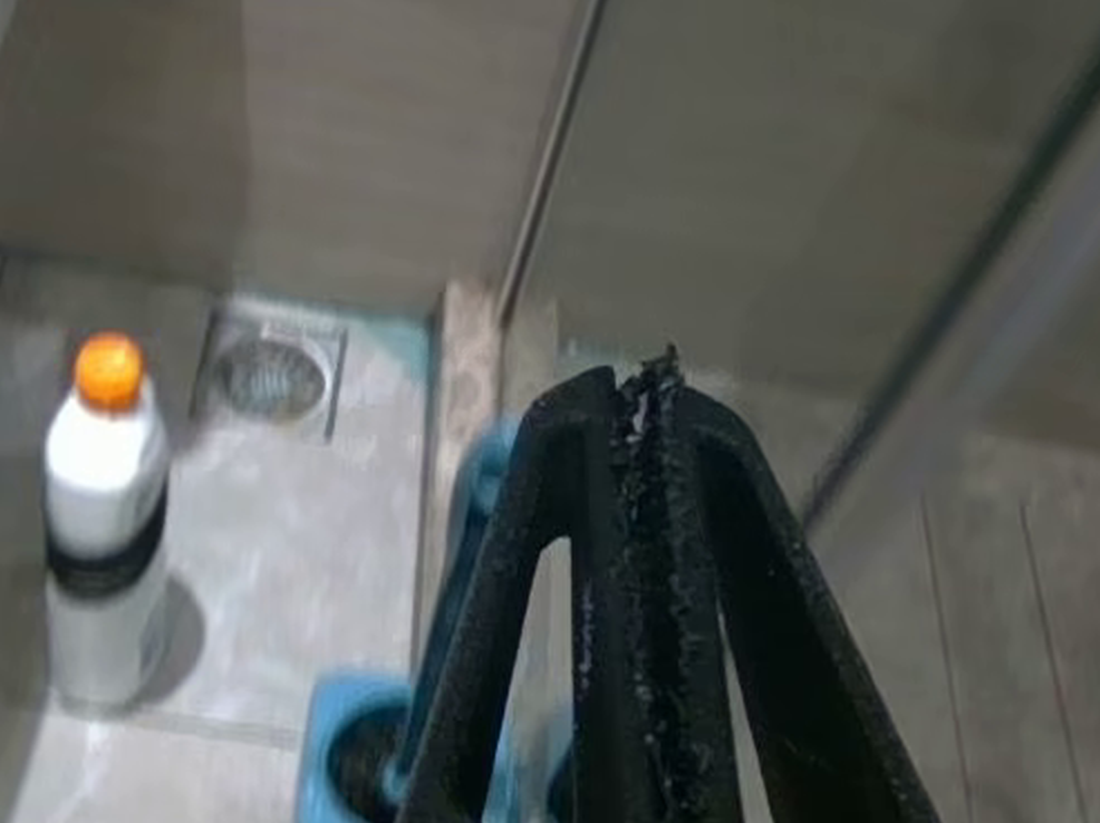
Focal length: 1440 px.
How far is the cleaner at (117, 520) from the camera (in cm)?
72.0
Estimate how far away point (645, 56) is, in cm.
80.2
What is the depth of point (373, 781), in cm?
69.7
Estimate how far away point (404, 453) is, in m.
1.019
